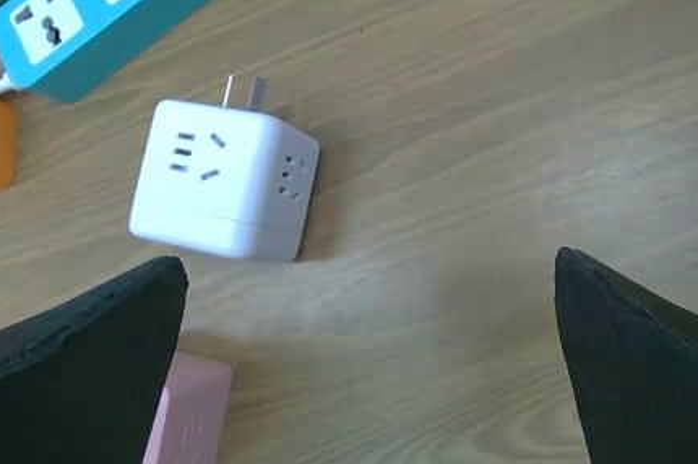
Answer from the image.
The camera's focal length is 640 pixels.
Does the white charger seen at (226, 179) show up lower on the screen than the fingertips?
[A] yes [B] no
[B]
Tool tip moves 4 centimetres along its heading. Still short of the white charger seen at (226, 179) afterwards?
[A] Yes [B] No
[A]
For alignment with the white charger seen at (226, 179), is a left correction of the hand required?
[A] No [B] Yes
[B]
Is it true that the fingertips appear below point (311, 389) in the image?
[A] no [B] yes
[A]
